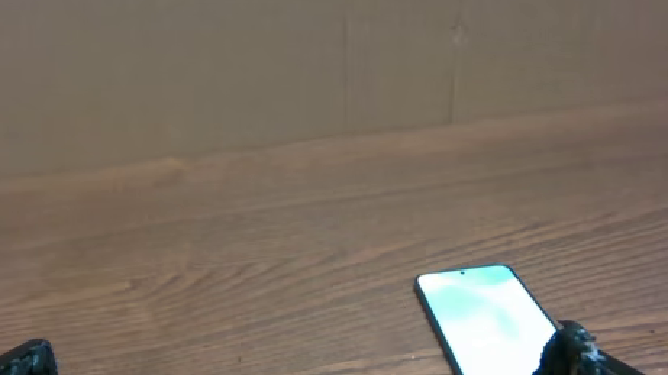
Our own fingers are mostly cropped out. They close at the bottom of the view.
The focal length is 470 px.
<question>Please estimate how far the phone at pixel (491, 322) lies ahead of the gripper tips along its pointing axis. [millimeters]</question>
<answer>175</answer>
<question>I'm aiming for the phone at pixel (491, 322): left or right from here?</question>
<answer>right</answer>
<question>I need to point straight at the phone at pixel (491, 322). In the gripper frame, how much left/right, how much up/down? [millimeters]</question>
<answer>right by 137, down by 140</answer>
